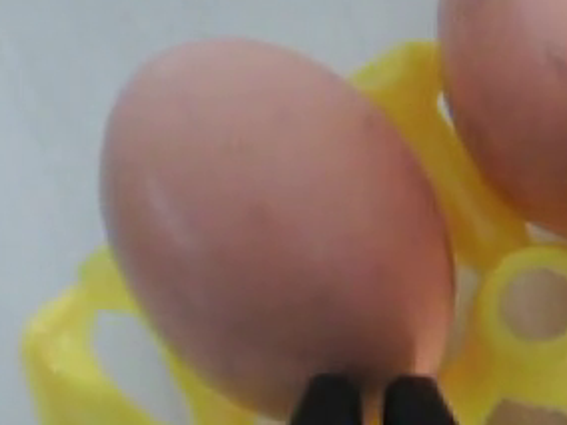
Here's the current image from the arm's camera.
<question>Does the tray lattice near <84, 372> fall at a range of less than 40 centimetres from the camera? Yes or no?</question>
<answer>Yes</answer>
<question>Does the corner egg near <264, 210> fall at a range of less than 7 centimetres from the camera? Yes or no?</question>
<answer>No</answer>
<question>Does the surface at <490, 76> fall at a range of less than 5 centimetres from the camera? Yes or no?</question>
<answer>No</answer>
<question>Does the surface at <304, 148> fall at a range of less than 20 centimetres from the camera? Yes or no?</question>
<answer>Yes</answer>
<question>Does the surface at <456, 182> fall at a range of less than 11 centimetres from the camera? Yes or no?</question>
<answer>No</answer>
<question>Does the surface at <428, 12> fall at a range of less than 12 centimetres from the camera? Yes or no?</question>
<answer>No</answer>
